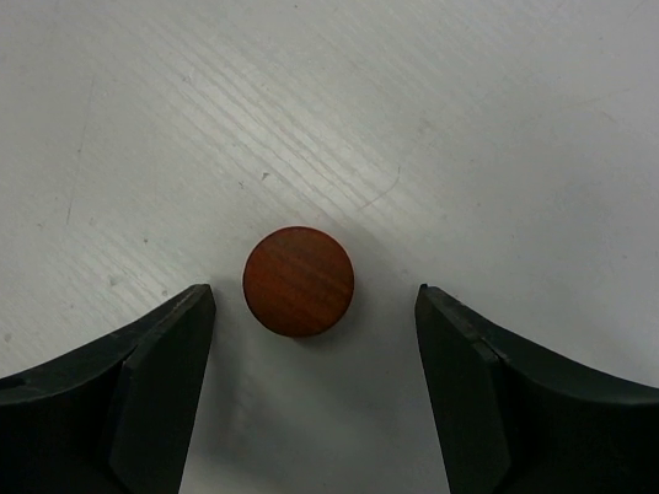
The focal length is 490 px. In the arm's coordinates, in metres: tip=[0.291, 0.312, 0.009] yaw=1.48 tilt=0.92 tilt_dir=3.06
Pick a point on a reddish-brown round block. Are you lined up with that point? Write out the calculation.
Reddish-brown round block: pixel (298, 279)
Spot straight below the gripper: (311, 296)
Offset right in the picture ≈ -0.004 m
Offset up in the picture ≈ 0.007 m
Picture right, in the arm's axes = (cos(yaw), sin(yaw)) = (cos(1.48), sin(1.48)) = (0.091, 0.996)
Picture up, in the arm's axes = (-sin(yaw), cos(yaw)) = (-0.996, 0.091)
Move = offset right × picture right + offset up × picture up = -0.004 × (0.091, 0.996) + 0.007 × (-0.996, 0.091) = (-0.007, -0.003) m
Goal = tip + move = (0.291, 0.312) + (-0.007, -0.003) = (0.284, 0.309) m
Distance to move = √((-0.007)² + (-0.003)²) = 0.008 m
Lined up (within 0.02 m)? 0.008 < 0.02, so yes
